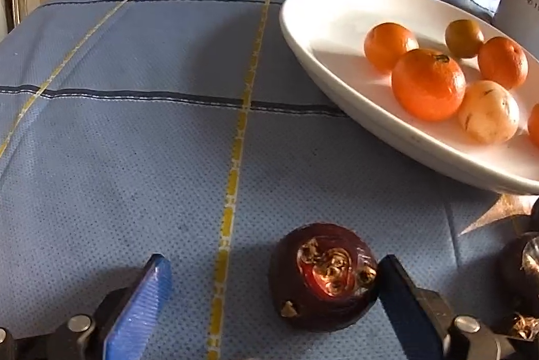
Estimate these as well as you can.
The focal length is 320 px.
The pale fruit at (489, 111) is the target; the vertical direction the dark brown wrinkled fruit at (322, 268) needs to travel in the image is up.
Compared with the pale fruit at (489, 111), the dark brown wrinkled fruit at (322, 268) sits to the left in the photo.
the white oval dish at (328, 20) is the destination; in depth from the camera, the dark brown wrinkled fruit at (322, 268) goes farther
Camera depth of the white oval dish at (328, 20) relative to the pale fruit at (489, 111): farther.
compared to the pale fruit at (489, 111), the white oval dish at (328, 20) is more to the left in this shot.
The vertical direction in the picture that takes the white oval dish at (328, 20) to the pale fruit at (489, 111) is down.
